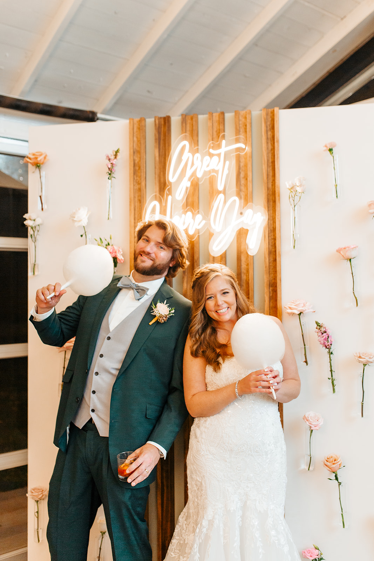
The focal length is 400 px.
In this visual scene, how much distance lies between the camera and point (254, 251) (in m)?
2.51

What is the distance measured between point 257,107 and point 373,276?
1.93 meters

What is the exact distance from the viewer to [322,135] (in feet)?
8.13

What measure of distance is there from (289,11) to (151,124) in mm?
1246

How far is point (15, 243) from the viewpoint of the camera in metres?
3.16

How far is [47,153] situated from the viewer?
279cm

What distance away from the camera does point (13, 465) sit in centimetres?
305

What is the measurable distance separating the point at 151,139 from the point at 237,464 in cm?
205

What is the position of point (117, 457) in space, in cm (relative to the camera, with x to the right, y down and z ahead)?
(-32, 81, 186)

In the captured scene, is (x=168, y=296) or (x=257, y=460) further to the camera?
(x=168, y=296)

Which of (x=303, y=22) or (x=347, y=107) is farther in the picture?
(x=303, y=22)

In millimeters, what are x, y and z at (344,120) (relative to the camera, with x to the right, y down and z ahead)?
(957, -975, 2453)

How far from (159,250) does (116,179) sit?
72cm

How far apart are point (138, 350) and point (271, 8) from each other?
2.41 meters

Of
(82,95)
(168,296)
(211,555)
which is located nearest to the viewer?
(211,555)

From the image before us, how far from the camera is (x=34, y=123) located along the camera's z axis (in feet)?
10.5

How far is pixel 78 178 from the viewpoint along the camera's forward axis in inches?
109

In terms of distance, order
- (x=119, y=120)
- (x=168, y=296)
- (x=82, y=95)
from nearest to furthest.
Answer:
(x=168, y=296)
(x=119, y=120)
(x=82, y=95)

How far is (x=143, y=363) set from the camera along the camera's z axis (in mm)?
2121

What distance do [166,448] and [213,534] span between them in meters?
0.43

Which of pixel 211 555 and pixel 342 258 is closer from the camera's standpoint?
pixel 211 555

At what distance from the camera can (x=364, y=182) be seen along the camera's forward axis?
94.8 inches

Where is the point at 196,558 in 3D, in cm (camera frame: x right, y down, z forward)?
(4, 130, 189)
